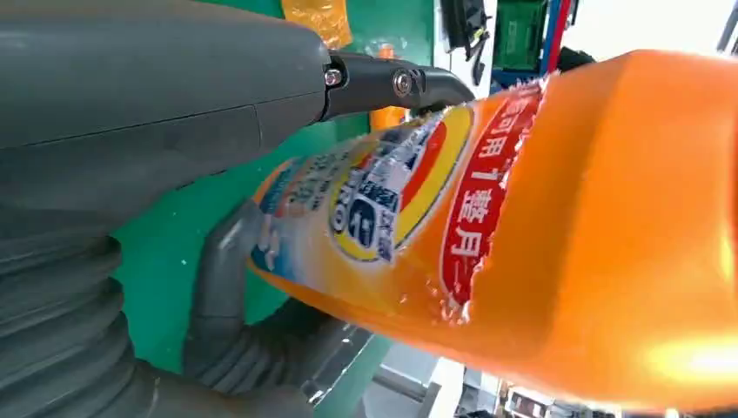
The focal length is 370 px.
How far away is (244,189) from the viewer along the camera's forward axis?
42.1 centimetres

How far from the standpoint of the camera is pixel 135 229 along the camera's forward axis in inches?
12.42
